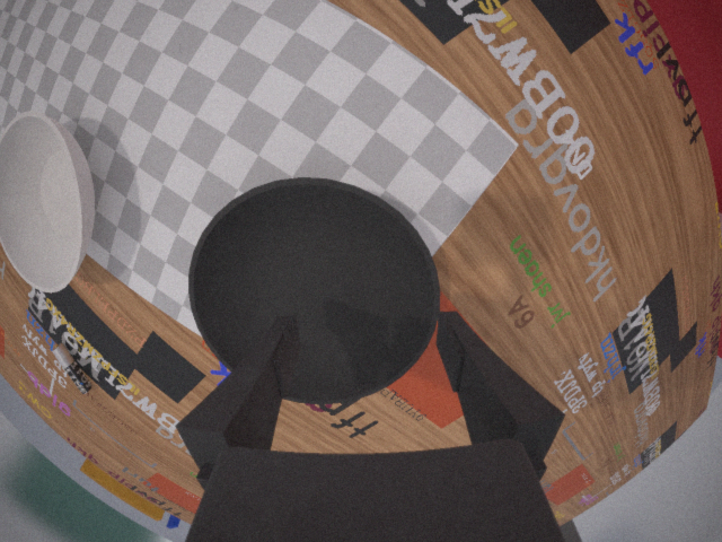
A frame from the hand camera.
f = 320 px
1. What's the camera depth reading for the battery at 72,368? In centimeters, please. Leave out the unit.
19.2
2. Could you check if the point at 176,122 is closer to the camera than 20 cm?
yes
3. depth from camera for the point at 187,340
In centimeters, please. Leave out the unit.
19.0
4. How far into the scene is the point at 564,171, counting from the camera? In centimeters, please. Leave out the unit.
15.3
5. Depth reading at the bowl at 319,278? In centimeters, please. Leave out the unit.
16.9
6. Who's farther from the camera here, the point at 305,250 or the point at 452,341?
point at 305,250
